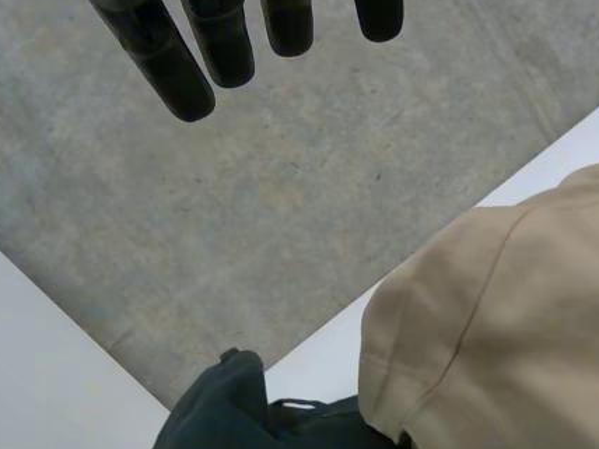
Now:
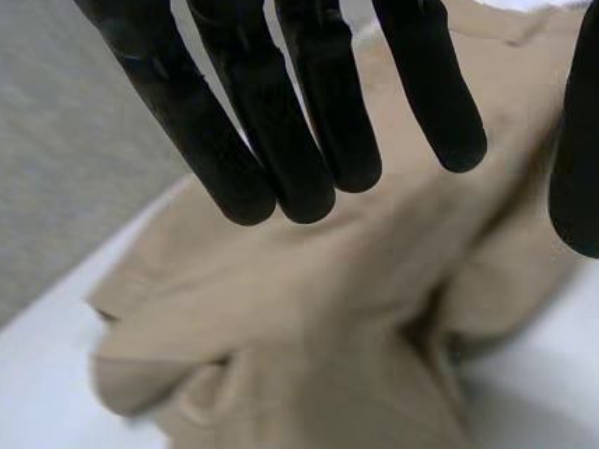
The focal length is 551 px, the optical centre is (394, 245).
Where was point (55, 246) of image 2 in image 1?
[433, 209]
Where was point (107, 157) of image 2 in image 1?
[485, 126]
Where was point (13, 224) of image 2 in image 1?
[404, 184]
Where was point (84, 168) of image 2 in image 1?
[466, 136]
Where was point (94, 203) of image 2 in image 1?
[469, 170]
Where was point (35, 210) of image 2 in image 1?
[423, 173]
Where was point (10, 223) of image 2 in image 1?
[403, 183]
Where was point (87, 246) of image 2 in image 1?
[458, 211]
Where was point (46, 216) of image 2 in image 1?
[430, 179]
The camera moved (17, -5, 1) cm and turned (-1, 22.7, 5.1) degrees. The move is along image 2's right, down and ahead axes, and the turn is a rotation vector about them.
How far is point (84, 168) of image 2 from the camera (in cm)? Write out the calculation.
In image 1: (466, 136)
Lens distortion: small
With the camera's turn undone = (466, 136) rotated by (1, -22.7, -5.1) degrees = (233, 126)
Parallax in x = 233 − 84 = 149 px
Pixels from centre = 233 − 394 = -161 px
Depth = (focal length × move right − pixels from centre × move ahead) ÷ parallax = (551 × 17 − (-161) × 1) ÷ 149 = (9367 − (-161)) ÷ 149 = 9528 ÷ 149 = 63.9 cm
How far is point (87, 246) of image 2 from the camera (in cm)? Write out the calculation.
In image 1: (458, 211)
Lens distortion: small
With the camera's turn undone = (458, 211) rotated by (1, -22.7, -5.1) degrees = (232, 204)
Parallax in x = 232 − 87 = 145 px
Pixels from centre = 232 − 394 = -162 px
Depth = (focal length × move right − pixels from centre × move ahead) ÷ parallax = (551 × 17 − (-162) × 1) ÷ 145 = (9367 − (-162)) ÷ 145 = 9529 ÷ 145 = 65.7 cm
